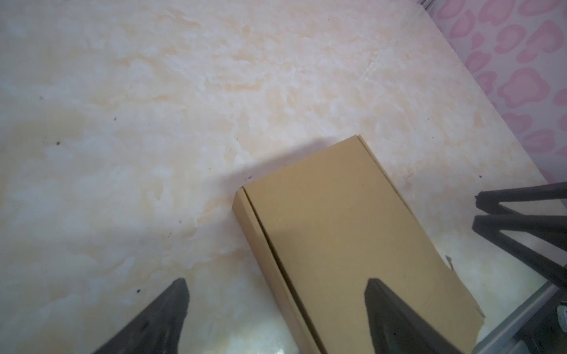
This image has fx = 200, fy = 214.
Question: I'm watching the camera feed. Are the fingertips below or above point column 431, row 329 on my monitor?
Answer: above

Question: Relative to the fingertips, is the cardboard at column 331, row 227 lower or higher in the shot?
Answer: higher

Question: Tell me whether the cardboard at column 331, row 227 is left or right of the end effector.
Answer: right

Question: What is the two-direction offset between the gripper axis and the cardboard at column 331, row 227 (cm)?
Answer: right 4.6 / down 2.4

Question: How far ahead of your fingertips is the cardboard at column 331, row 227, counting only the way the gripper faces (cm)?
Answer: 6.9

